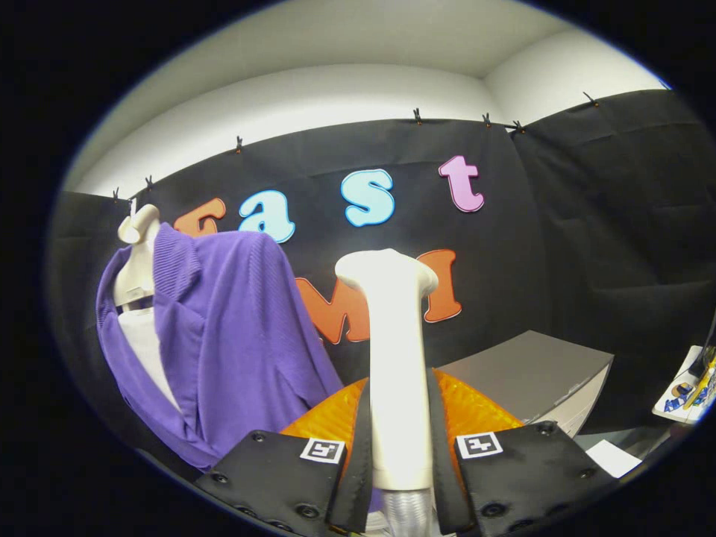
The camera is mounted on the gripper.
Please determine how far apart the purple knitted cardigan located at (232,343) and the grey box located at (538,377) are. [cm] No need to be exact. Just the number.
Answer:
56
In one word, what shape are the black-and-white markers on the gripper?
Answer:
Square
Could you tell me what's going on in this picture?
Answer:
A gripper holds a white handle-like object in front of a black backdrop with colourful letters, beside a purple garment on a hanger and a grey box.
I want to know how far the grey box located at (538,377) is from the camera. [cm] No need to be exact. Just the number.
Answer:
37
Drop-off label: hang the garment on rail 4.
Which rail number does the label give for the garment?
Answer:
Rail 4
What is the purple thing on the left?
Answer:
A jacket or cardigan
